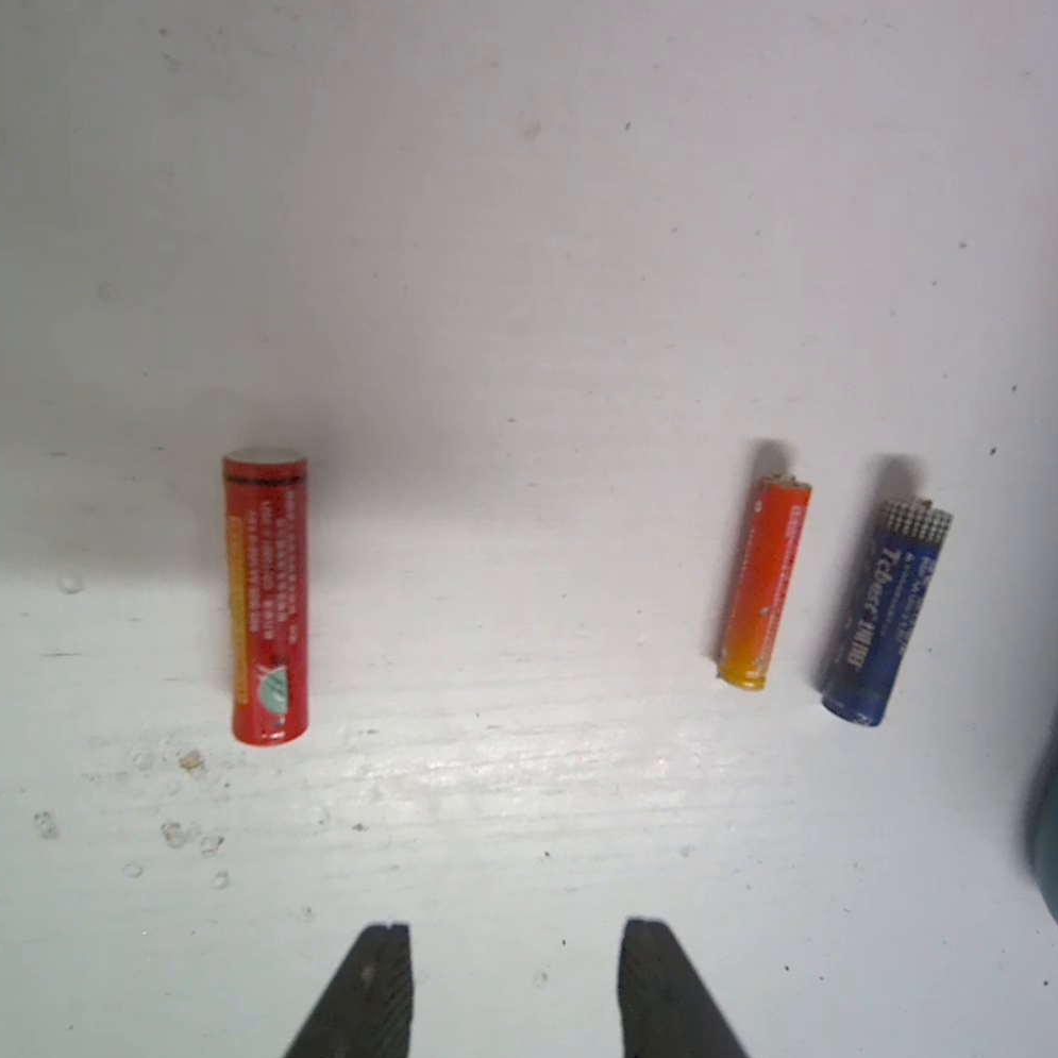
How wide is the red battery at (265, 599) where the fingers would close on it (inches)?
about 0.5 in
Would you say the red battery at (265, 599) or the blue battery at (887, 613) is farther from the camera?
the blue battery
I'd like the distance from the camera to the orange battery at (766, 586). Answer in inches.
about 5.8 in
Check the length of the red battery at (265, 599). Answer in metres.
about 0.051 m
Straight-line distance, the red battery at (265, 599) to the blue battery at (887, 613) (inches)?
about 5.0 in
